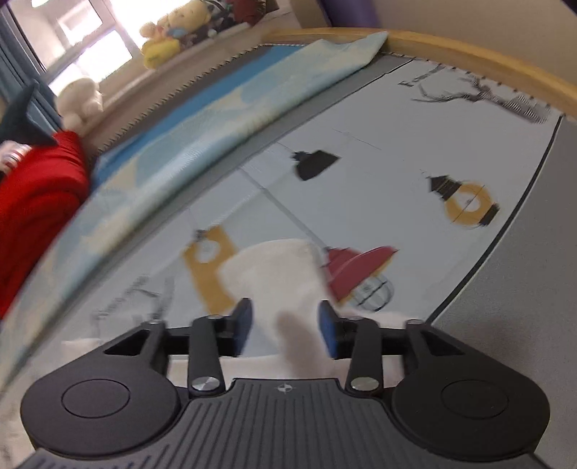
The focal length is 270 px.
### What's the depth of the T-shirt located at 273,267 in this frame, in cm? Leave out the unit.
22.3

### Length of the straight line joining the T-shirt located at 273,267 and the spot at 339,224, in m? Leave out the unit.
0.076

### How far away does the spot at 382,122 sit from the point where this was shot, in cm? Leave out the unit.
32.1

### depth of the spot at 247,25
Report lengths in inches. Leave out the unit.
32.8

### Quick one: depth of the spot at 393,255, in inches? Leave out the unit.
8.3

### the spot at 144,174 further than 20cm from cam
yes

